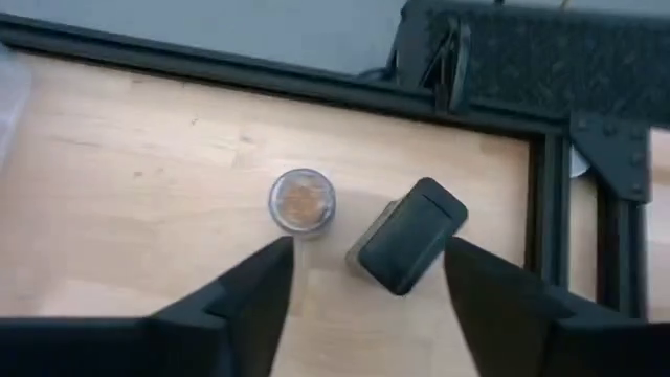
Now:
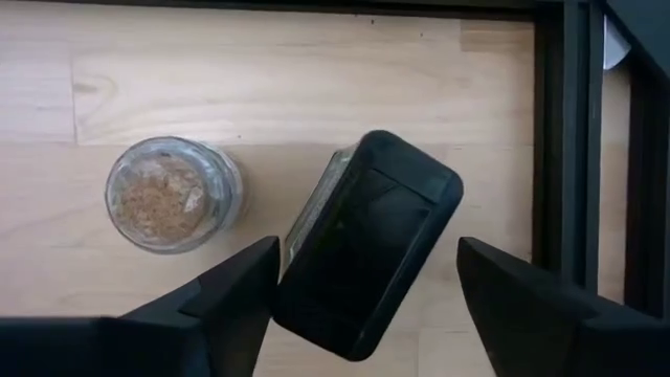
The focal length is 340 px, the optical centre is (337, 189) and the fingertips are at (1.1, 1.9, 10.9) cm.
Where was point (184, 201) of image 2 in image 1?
[316, 203]
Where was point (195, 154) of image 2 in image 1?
[324, 180]
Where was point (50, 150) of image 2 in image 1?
[217, 171]
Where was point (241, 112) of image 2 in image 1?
[337, 168]
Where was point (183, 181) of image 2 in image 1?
[317, 192]
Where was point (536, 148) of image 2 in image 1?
[527, 219]
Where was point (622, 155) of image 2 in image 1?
[588, 237]
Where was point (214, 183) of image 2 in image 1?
[329, 198]
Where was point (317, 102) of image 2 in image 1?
[384, 169]
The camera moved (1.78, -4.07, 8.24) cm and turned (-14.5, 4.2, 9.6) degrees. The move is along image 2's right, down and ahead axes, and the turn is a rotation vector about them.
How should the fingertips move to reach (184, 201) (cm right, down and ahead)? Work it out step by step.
Match in image 1: (316, 203)
Lens distortion: small
Without the rotation = (316, 203) rotated by (14.5, -4.2, -9.6) degrees = (285, 122)
Shift in x = 285 - 184 = 101 px
Pixels from centre = 285 - 337 = -52 px
Depth = (focal length * move right - pixels from centre * move ahead) / shift = (340 * 1.78 - (-52) * 8.24) / 101 = (605.2 - (-428.48)) / 101 = 1033.68 / 101 = 10.2 cm
Right of the camera = (x - centre x) * depth / focal length = (184 - 337) * 10.2 / 340 = -4.6 cm
Down from the camera = (y - centre y) * depth / focal length = (201 - 189) * 10.2 / 340 = 0.4 cm
From the fingertips = (right, down, depth) - fingertips = (-4.6, 0.4, 10.2) - (1.1, 1.9, 10.9) = (-5.7, -1.5, -0.7) cm
Between the fingers? no
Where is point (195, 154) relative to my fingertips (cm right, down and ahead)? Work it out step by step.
Match in image 1: (324, 180)
Lens distortion: small
Without the rotation = (324, 180) rotated by (14.5, -4.2, -9.6) degrees = (289, 96)
Shift in x = 289 - 195 = 94 px
Pixels from centre = 289 - 337 = -48 px
Depth = (focal length * move right - pixels from centre * move ahead) / shift = (340 * 1.78 - (-48) * 8.24) / 94 = (605.2 - (-395.52)) / 94 = 1000.72 / 94 = 10.6 cm
Right of the camera = (x - centre x) * depth / focal length = (195 - 337) * 10.6 / 340 = -4.4 cm
Down from the camera = (y - centre y) * depth / focal length = (154 - 189) * 10.6 / 340 = -1.1 cm
From the fingertips = (right, down, depth) - fingertips = (-4.4, -1.1, 10.6) - (1.1, 1.9, 10.9) = (-5.5, -3.0, -0.3) cm
Between the fingers? no
